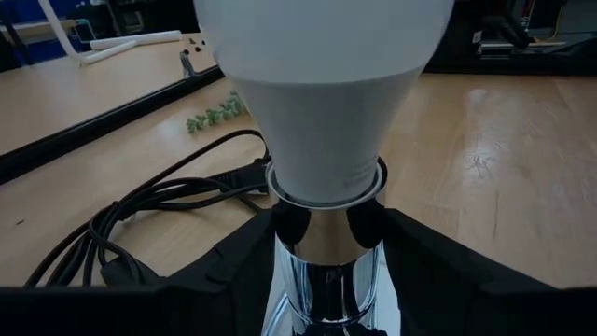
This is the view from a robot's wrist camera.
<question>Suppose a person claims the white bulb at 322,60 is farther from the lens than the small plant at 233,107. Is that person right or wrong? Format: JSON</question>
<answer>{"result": "wrong"}</answer>
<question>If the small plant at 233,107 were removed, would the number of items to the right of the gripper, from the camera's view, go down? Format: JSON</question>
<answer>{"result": "no"}</answer>
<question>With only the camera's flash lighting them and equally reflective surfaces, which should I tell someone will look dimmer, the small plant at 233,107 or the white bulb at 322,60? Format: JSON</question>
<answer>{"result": "the small plant"}</answer>
